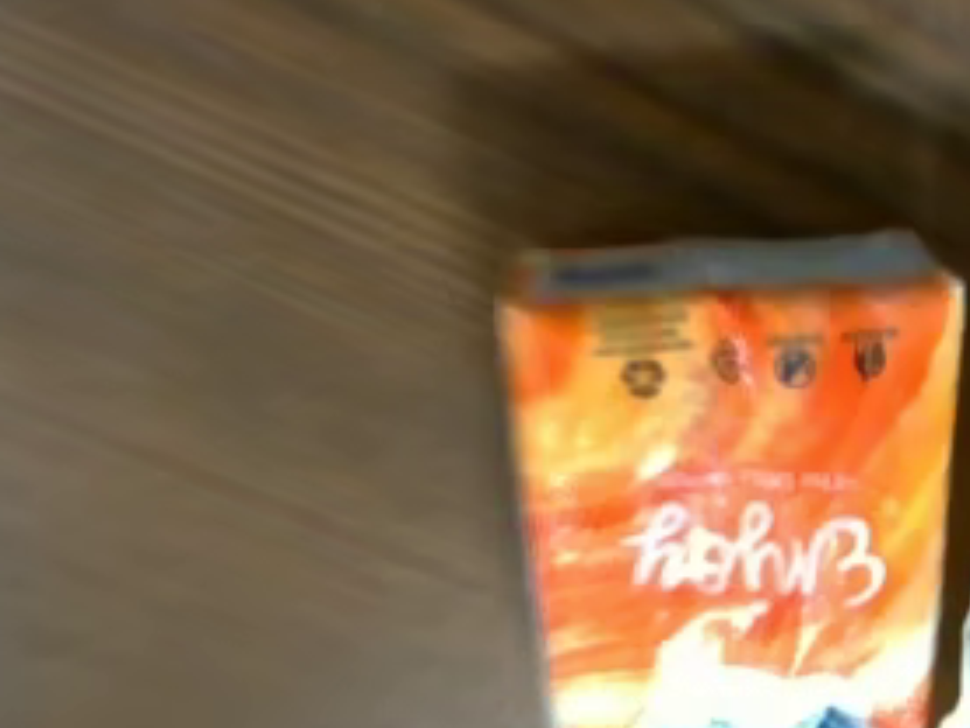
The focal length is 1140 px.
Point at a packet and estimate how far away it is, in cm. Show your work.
Position in the image: (726, 365)
Endpoints: (526, 528), (942, 508)
Size in pixels = √((942 − 526)² + (528 − 508)²) = 416 px
Physical size ≈ 4.9 cm
Distance = focal length × physical size / size in pixels = 1140 × 4.9 / 416 = 13.4 cm
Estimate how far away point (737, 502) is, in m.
0.134
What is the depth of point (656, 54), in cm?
13.8
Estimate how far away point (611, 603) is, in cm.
14.1
